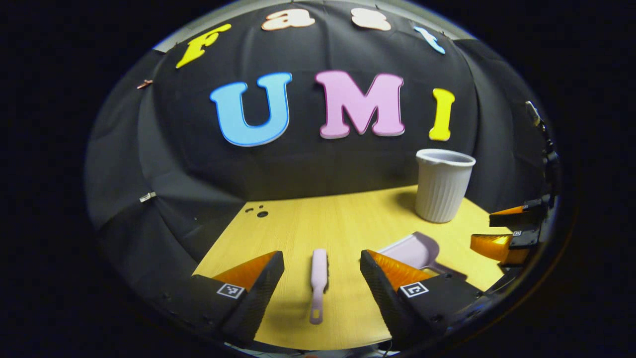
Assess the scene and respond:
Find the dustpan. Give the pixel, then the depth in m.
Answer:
[411,248], 0.346 m

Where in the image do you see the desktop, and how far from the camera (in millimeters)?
[348, 219], 548 millimeters

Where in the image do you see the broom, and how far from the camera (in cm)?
[318, 279], 27.2 cm

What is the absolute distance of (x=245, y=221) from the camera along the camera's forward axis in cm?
59.7

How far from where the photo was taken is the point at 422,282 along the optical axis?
0.07 metres

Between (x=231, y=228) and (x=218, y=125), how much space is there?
1.544 feet

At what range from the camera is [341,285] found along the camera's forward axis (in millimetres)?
289

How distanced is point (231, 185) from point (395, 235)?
69.8cm

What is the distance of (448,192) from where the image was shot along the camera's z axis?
36.4 cm

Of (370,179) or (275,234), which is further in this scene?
(370,179)

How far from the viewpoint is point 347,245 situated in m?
0.42

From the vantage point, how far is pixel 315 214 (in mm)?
607

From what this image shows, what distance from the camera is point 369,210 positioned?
0.58 m

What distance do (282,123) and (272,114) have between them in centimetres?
5.4

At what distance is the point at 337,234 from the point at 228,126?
59.7 cm

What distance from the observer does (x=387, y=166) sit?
2.124 feet

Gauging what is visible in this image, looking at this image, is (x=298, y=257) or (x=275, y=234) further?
(x=275, y=234)

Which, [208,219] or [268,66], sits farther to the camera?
[208,219]

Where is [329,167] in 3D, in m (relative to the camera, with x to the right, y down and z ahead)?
(0.049, -0.069, 0.656)

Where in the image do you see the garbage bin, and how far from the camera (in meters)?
(442, 184), 0.368 meters

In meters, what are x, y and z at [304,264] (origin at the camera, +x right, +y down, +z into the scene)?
(-0.035, 0.246, 0.367)
